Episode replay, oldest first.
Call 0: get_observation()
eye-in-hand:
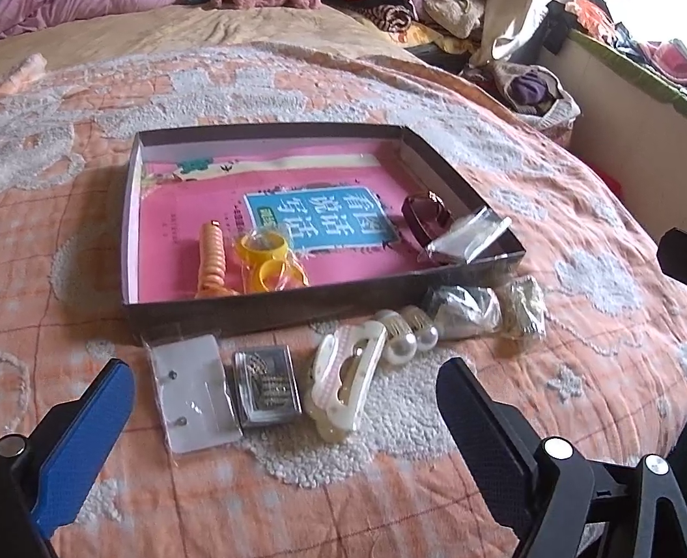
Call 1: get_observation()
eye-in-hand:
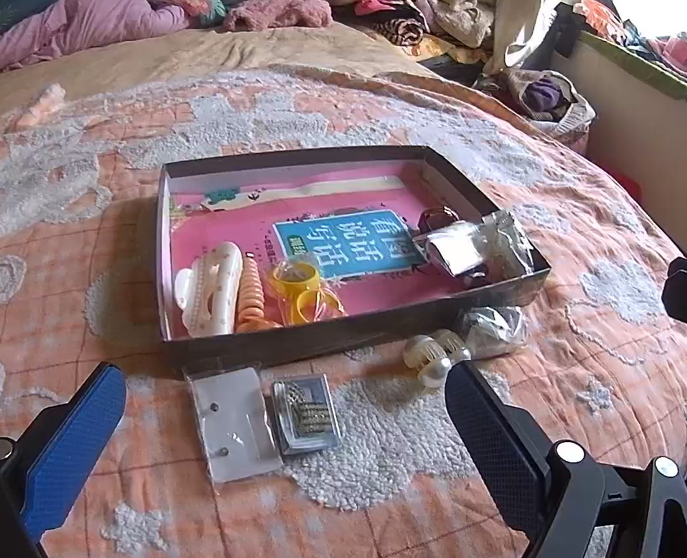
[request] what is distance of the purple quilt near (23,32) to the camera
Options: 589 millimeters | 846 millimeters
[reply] 846 millimeters
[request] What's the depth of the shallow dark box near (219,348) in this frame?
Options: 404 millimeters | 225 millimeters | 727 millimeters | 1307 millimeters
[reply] 225 millimeters
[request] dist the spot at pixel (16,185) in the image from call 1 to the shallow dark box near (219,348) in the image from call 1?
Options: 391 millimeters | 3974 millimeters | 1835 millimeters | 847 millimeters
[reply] 391 millimeters
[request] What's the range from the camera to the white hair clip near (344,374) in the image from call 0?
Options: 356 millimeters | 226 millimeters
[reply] 226 millimeters
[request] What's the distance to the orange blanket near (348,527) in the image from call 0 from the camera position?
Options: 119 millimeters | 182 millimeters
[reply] 182 millimeters
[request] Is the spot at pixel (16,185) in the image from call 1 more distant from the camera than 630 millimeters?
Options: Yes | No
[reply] No
